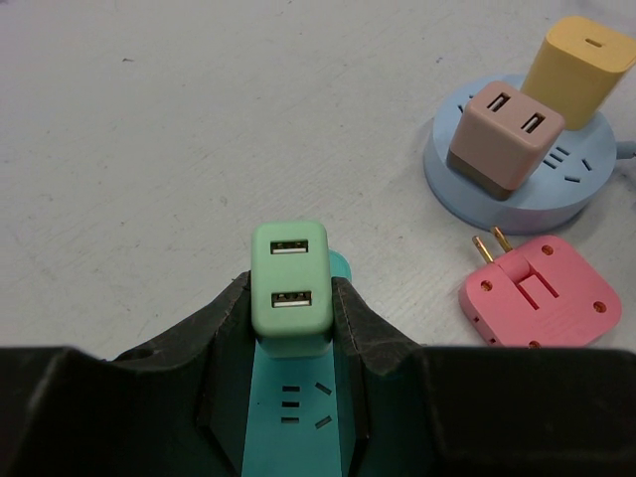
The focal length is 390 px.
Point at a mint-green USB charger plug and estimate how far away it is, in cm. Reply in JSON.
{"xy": [289, 283], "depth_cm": 12.2}
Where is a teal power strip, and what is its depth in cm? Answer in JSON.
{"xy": [293, 422], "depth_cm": 16.4}
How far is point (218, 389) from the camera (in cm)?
9.0
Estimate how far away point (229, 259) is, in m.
0.239
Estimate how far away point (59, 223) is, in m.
0.264
